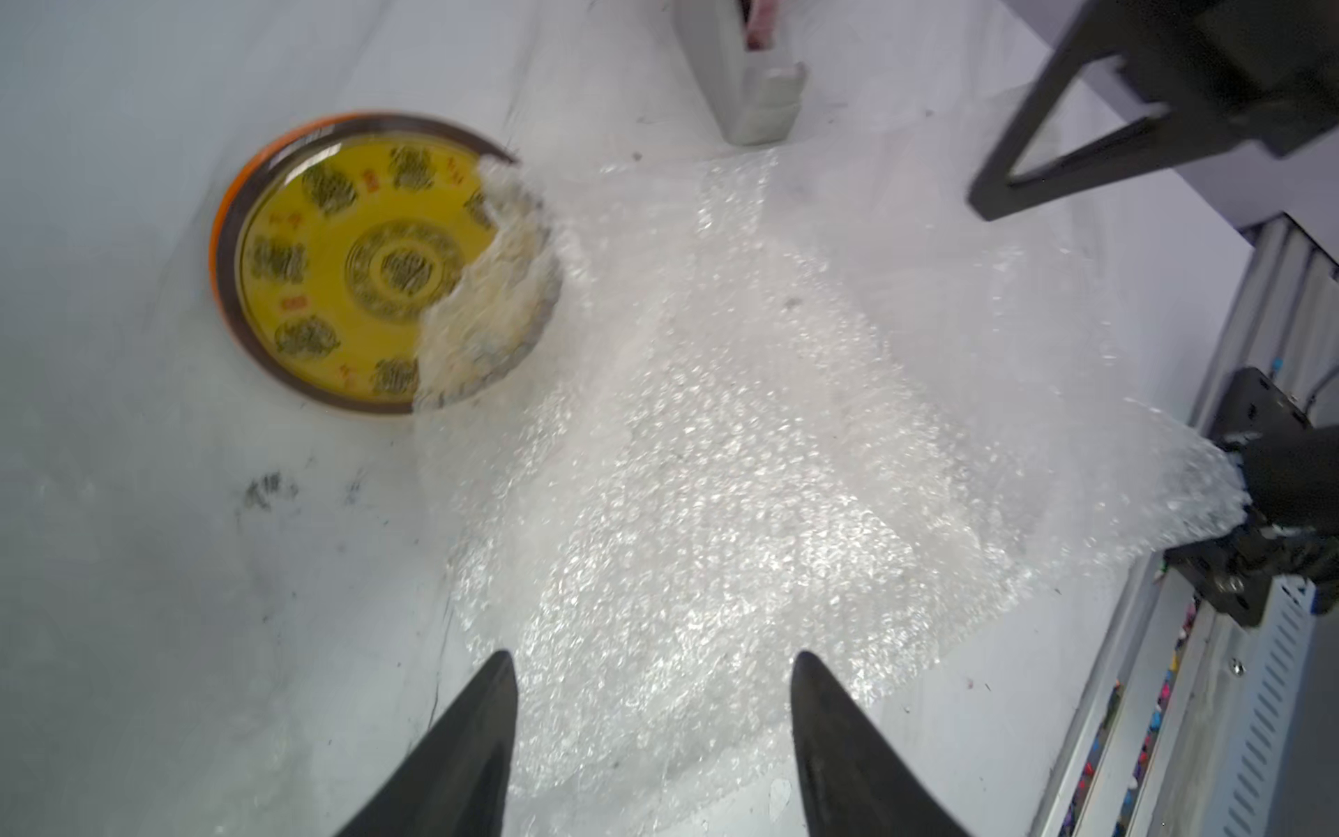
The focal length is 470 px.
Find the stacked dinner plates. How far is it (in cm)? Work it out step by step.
Pixel: (340, 267)
Opposite edges: (281, 379), (406, 114)
Apparent span = √((406 - 281)² + (379 - 114)²) = 293 px
Physical span ≈ 14.6 cm
Distance from the camera = focal length · physical span / apparent span = 470 · 14.6 / 293 = 23.4 cm
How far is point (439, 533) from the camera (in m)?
0.223
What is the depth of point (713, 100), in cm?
32.7
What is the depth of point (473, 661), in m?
0.213
